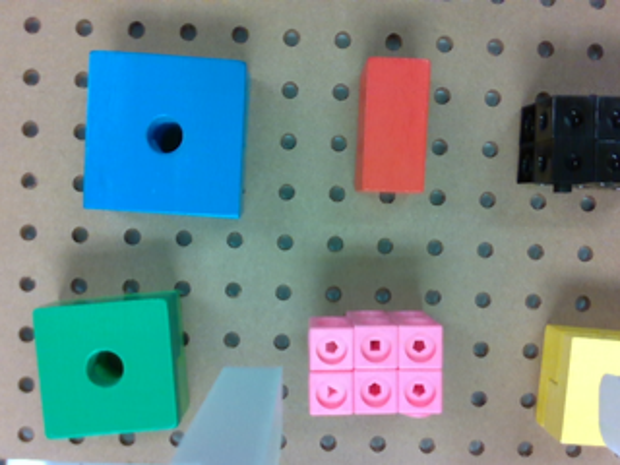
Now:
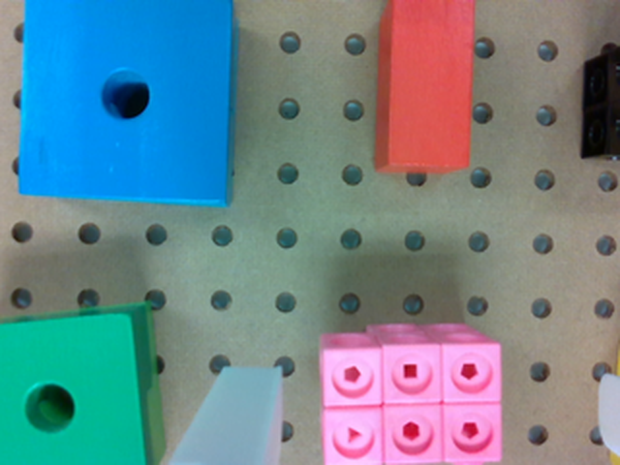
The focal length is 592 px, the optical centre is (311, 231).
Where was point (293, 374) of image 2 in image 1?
[288, 348]
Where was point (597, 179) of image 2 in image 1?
[530, 199]
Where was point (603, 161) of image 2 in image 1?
[534, 186]
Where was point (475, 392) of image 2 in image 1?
[423, 361]
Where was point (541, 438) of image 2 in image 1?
[481, 402]
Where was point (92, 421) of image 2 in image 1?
[136, 379]
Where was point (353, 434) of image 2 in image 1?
[331, 391]
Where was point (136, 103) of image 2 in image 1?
[171, 138]
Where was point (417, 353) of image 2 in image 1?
[380, 332]
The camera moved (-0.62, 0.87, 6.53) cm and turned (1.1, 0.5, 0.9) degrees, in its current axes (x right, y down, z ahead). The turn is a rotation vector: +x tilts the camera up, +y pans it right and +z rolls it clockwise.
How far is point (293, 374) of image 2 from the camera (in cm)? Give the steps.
In image 1: (288, 348)
Lens distortion: small
With the camera's turn undone = (288, 348) rotated by (-1.1, -0.5, -0.9) degrees = (285, 360)
Disparity in y = 360 − 374 = -14 px
Pixels from centre = 360 − 231 = 129 px
Depth = (focal length × move down − pixels from centre × move ahead) / disparity = (592 × 0.87 − 129 × 6.53) / (-14) = (515.04 − 842.37) / (-14) = -327.33 / (-14) = 23.4 cm
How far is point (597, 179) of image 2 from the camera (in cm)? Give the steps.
In image 1: (530, 199)
Lens distortion: small
With the camera's turn undone = (530, 199) rotated by (-1.1, -0.5, -0.9) degrees = (524, 207)
Disparity in x = 524 − 597 = -73 px
Pixels from centre = 524 − 311 = 213 px
Depth = (focal length × move right − pixels from centre × move ahead) / disparity = (592 × (-0.62) − 213 × 6.53) / (-73) = (-367.04 − 1390.89) / (-73) = -1757.93 / (-73) = 24.1 cm
